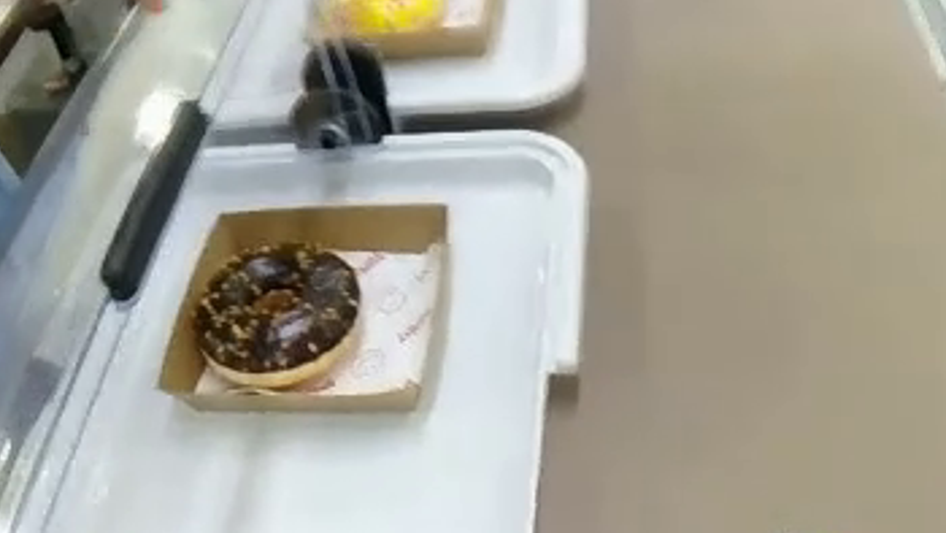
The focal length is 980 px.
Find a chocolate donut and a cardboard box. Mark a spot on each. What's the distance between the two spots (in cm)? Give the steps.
Chocolate donut: pixel (274, 315), depth ≈ 51.5 cm
Cardboard box: pixel (401, 334), depth ≈ 52.7 cm
Offset across the image ≈ 6.8 cm
Depth offset = 52.7 - 51.5 = 1.2 cm
Straight-line distance = √(offset across the image² + depth offset²) = √(6.8² + 1.2²) = 6.9 cm
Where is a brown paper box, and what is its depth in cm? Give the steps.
Location: (406, 231)
Edges: (179, 307), (447, 307)
Apparent size = 447 - 179 = 268 px
Real size ≈ 14.9 cm
Depth = focal length × real size / apparent size = 980 × 14.9 / 268 = 54.5 cm
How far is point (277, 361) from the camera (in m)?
0.501
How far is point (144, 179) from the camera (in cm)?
34.0
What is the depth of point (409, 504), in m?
0.462
